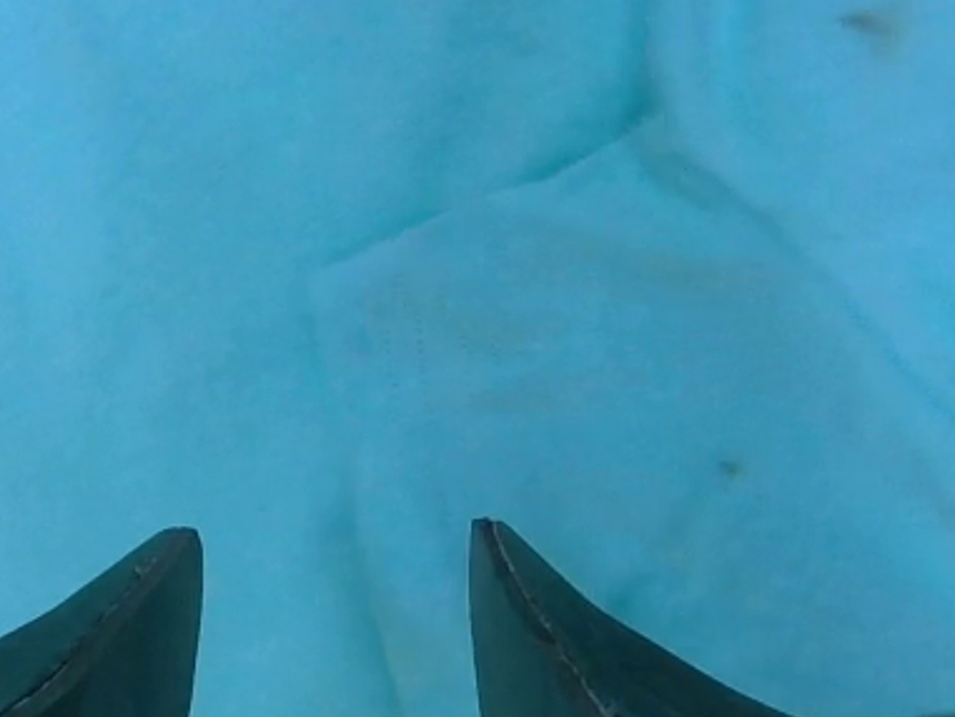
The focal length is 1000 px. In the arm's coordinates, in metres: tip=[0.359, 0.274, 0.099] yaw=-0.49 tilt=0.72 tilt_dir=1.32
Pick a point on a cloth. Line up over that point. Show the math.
Cloth: pixel (58, 184)
Spot straight below the gripper: (407, 454)
Gap right in the image ≈ -0.078 m
Gap up in the image ≈ 0.058 m
Image right, in the arm's axes = (cos(yaw), sin(yaw)) = (cos(-0.49), sin(-0.49)) = (0.882, -0.471)
Image up, in the arm's axes = (-sin(yaw), cos(yaw)) = (0.471, 0.882)
Move = gap right * image right + gap up * image up = -0.078 * (0.882, -0.471) + 0.058 * (0.471, 0.882) = (-0.041, 0.088) m
New position = tip + move = (0.359, 0.274) + (-0.041, 0.088) = (0.318, 0.362) m
Distance to move = sqrt((-0.041)^2 + 0.088^2) = 0.097 m
Lined up to begin with (within 0.02 m)? 0.097 >= 0.02, so no
